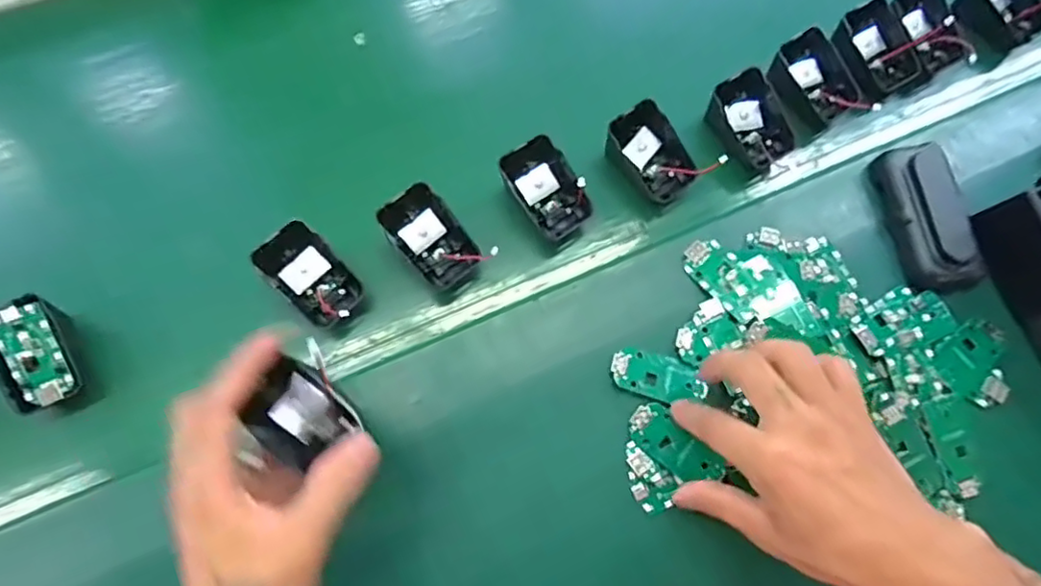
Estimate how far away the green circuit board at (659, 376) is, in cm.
40.0
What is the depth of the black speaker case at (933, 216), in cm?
43.1
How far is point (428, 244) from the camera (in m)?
0.400
